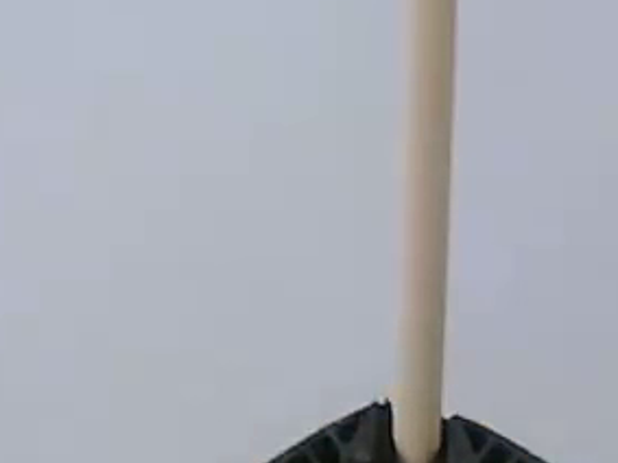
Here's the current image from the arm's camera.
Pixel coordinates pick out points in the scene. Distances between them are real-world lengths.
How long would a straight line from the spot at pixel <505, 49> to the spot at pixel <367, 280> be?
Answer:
Around 124 mm.
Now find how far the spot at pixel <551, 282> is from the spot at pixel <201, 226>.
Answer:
Around 173 mm.
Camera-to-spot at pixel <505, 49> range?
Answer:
Around 403 mm.
